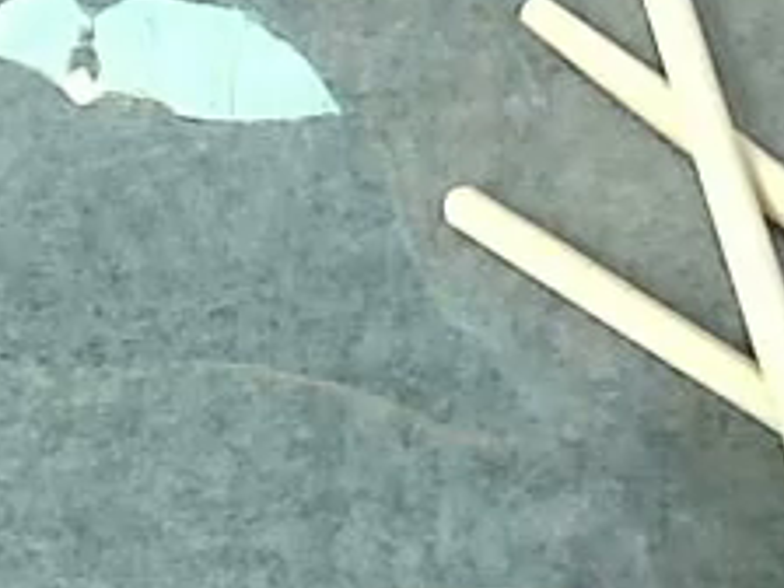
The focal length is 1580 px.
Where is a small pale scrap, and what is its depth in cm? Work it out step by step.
Position in the image: (201, 61)
Edges: (149, 101), (177, 0)
Apparent size = √((177 − 149)² + (101 − 0)²) = 105 px
Actual size ≈ 1.3 cm
Depth = focal length × actual size / apparent size = 1580 × 1.3 / 105 = 19.6 cm
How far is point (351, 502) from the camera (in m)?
0.179
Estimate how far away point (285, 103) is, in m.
0.191
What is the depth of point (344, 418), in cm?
18.2
